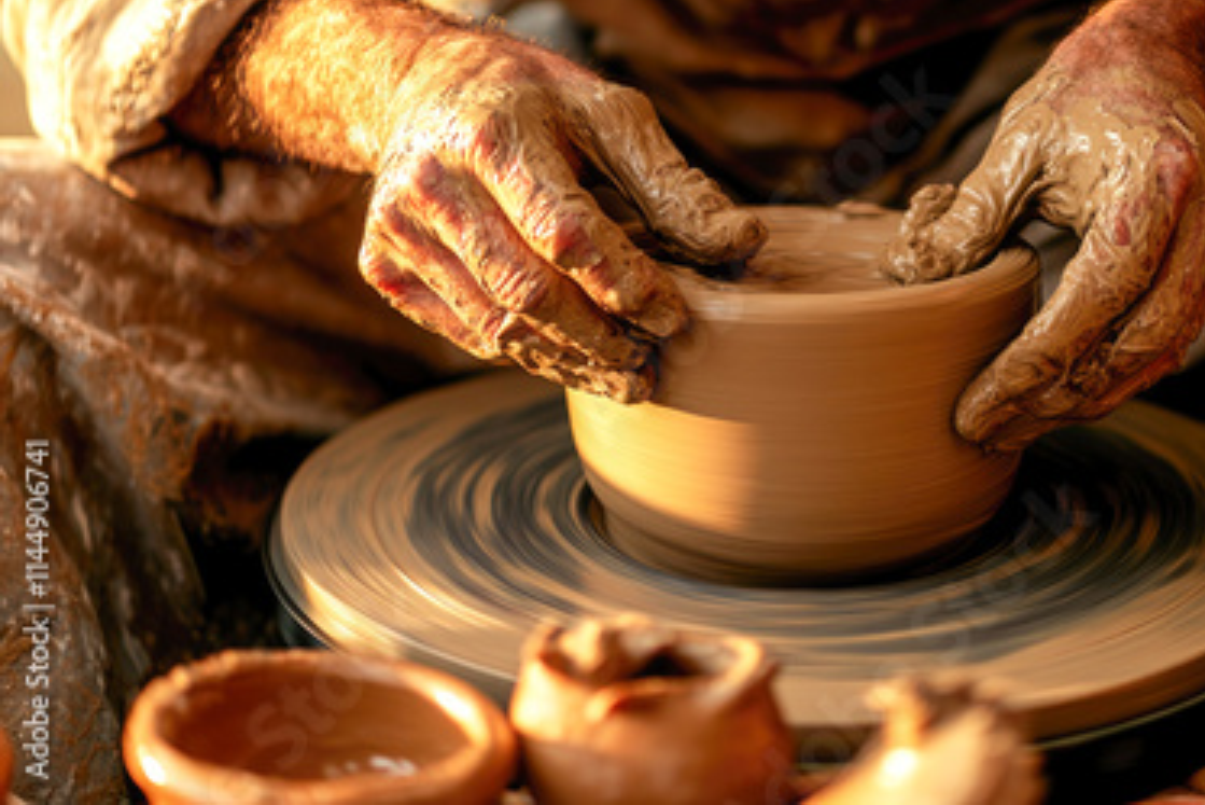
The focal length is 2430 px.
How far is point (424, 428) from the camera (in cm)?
97.1
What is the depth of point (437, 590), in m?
0.840
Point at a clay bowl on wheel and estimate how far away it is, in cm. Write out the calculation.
Pixel: (809, 412)
Opposite edges: (608, 531), (1035, 279)
Apparent size = √((1035 − 608)² + (531 − 279)²) = 496 px
Physical size ≈ 17.0 cm
Depth = focal length × physical size / apparent size = 2430 × 17.0 / 496 = 83.3 cm
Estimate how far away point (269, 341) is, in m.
1.034
